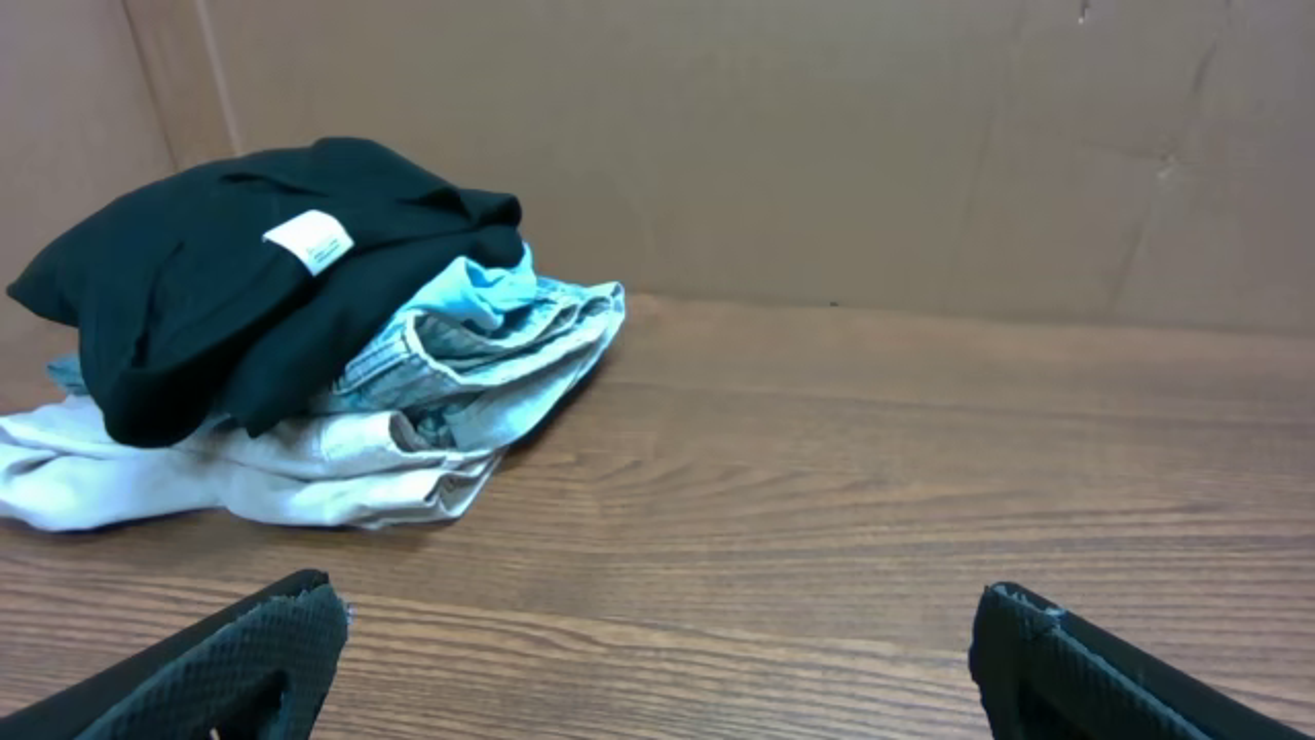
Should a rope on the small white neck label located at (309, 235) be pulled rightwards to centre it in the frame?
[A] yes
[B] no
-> A
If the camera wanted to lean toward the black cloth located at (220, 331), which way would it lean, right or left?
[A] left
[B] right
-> A
